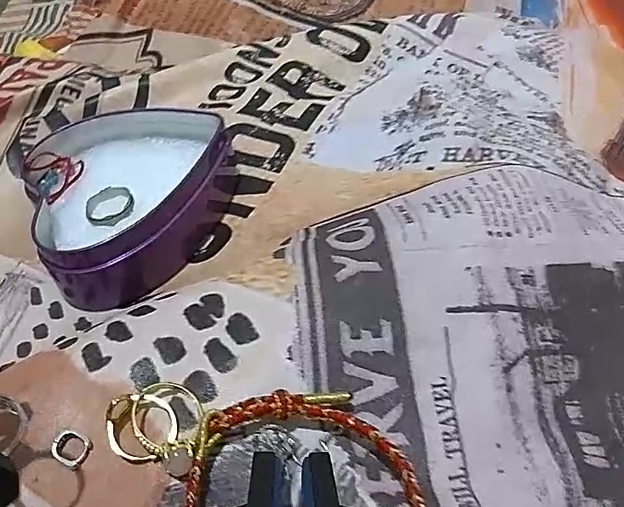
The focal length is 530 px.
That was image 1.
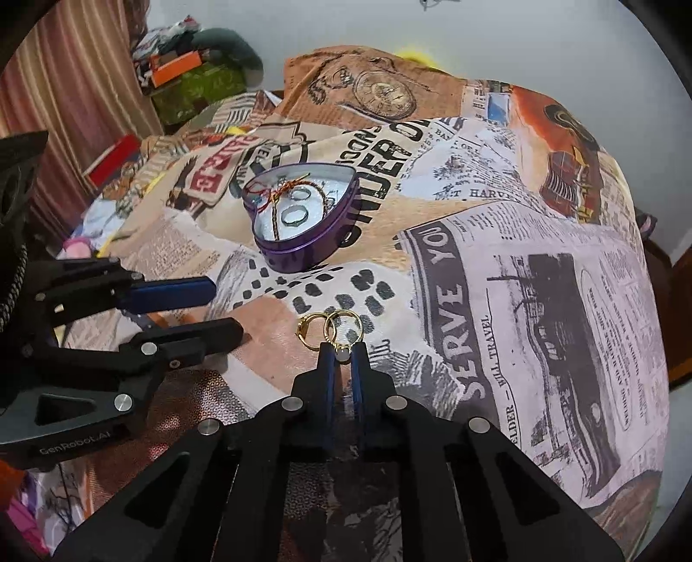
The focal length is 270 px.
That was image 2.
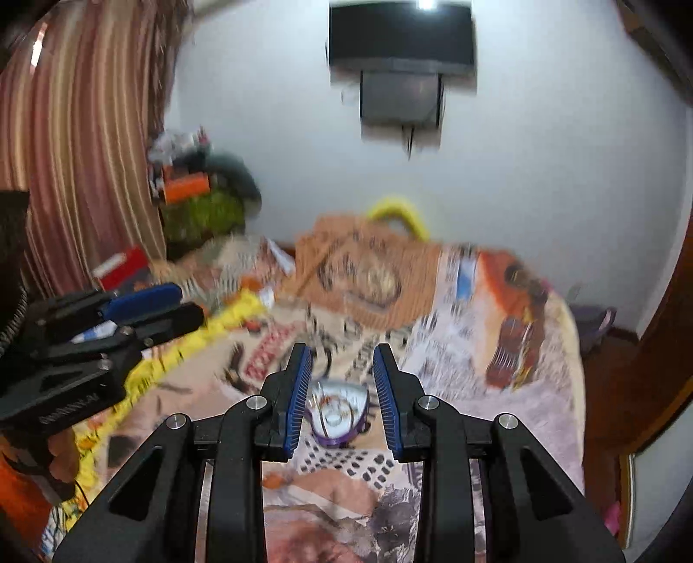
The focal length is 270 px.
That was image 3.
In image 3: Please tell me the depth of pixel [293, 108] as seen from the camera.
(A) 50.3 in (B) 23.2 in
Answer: A
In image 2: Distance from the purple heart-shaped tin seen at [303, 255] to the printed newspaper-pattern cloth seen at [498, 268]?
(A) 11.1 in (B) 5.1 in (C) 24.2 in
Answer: B
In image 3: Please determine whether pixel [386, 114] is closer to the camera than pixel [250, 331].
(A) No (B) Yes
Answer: A
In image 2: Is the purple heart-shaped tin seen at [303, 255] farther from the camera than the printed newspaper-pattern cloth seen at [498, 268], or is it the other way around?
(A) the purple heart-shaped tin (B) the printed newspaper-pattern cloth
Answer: A
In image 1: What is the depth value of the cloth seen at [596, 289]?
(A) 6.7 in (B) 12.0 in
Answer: A
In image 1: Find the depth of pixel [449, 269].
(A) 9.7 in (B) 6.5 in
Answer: B
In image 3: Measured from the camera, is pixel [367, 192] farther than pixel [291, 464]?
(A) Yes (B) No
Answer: A
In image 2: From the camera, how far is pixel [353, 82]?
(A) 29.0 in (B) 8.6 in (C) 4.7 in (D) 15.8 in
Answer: D
